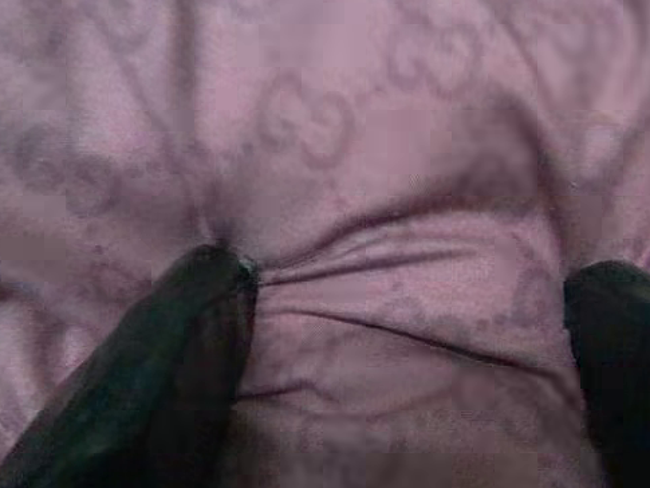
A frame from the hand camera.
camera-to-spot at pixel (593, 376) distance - 8.2 centimetres
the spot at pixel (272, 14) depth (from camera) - 8.7 centimetres
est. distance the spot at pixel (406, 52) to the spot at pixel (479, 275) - 3.8 centimetres
